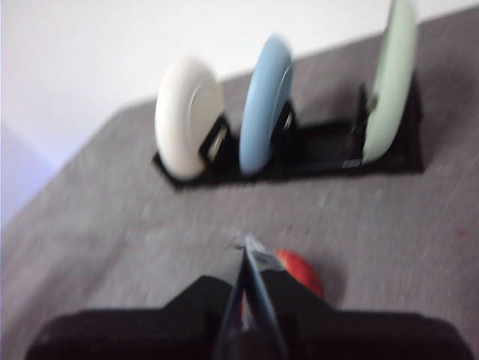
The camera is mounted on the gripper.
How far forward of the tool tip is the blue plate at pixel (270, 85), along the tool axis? 28.7 cm
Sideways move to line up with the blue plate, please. 3.0 cm to the right
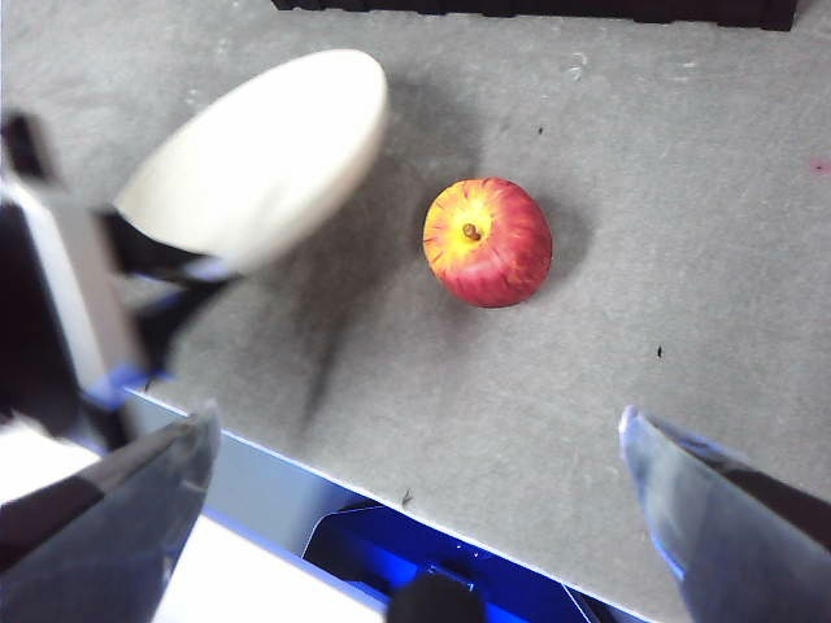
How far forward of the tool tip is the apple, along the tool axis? 17.7 cm
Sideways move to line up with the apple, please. 3.3 cm to the right
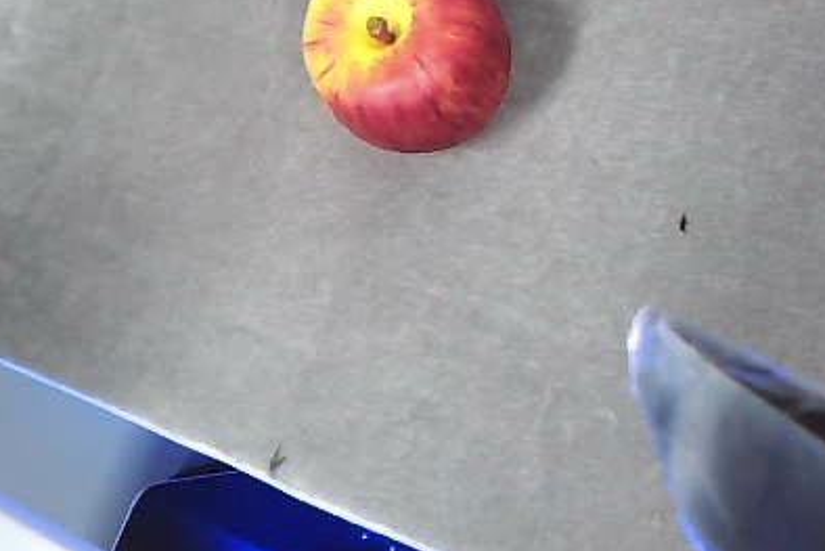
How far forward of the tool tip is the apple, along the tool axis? 17.9 cm
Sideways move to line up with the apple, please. 3.0 cm to the right
